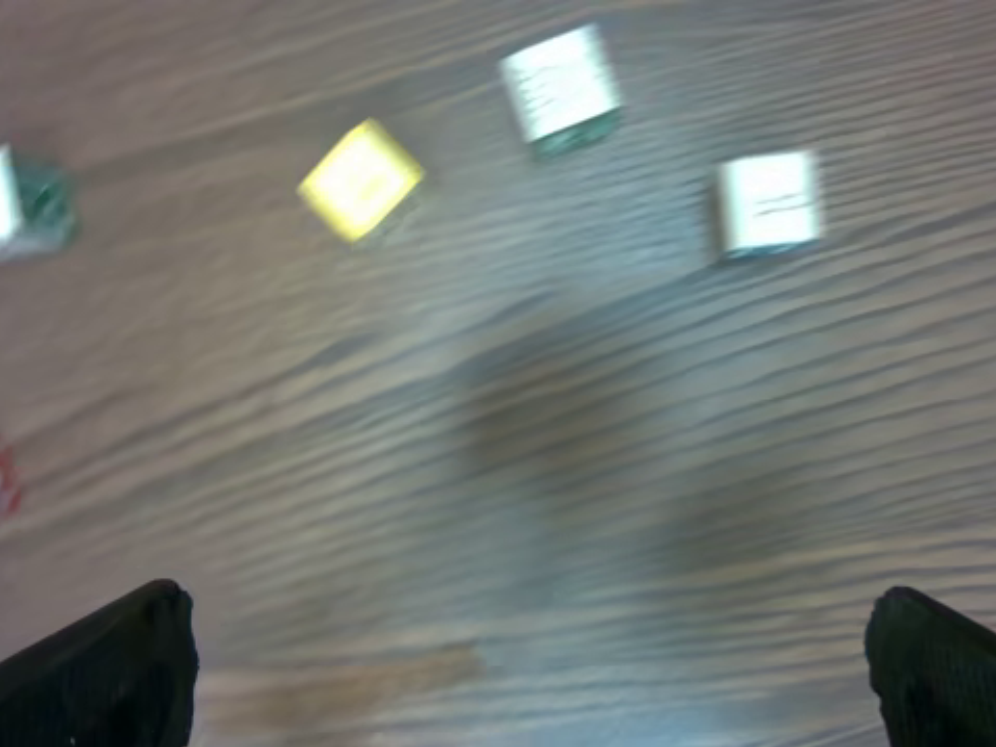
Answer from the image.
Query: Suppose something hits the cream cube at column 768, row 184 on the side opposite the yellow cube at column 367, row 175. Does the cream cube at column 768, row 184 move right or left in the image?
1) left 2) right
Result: 1
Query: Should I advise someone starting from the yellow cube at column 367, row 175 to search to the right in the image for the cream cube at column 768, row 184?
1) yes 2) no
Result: 1
